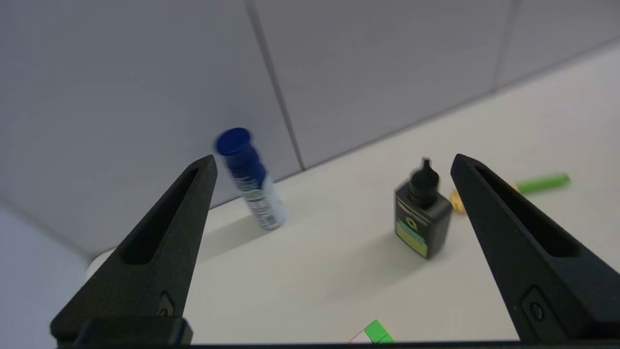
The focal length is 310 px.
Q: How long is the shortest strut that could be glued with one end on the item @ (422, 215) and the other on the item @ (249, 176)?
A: 0.170 meters.
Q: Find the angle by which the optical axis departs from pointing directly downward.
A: 44°.
